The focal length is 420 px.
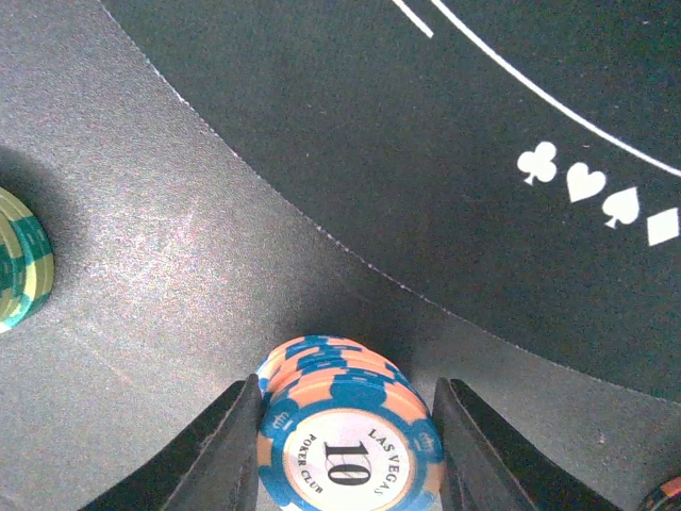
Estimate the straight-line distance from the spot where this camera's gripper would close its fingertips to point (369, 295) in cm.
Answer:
2.6

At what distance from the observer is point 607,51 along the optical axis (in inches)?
3.28

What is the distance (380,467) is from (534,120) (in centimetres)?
7.9

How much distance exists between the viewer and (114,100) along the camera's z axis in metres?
0.093

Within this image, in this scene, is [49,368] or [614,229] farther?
[49,368]

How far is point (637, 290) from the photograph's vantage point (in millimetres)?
97

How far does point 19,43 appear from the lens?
0.296ft

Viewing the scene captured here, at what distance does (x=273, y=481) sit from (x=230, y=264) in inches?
1.95

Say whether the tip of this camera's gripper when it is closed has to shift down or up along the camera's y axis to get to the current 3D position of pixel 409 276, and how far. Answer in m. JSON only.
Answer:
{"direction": "up", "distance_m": 0.029}

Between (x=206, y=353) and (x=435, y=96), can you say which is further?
(x=206, y=353)

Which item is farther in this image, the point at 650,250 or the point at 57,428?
the point at 57,428

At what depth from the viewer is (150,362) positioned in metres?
0.111

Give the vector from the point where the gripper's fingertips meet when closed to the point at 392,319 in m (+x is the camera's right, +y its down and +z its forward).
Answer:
(0.011, -0.017, 0.009)

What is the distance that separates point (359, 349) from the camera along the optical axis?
0.099 metres

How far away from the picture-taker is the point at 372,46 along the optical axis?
0.085 meters

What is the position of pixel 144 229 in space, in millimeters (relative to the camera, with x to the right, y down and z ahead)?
(-47, -7, 101)

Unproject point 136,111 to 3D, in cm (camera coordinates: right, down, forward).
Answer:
(-4.5, -3.3, 9.3)

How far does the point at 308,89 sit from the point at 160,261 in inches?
2.15

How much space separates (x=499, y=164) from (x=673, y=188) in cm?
3.8

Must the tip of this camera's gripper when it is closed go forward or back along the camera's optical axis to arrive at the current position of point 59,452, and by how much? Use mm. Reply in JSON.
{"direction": "forward", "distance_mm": 26}

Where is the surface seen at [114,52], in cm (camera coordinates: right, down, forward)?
(-4.8, -4.5, 9.0)

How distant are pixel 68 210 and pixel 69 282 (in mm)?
19

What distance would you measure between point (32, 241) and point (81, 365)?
3.7 cm

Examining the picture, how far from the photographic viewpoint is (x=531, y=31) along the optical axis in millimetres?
83

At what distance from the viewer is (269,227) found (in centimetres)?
9.9
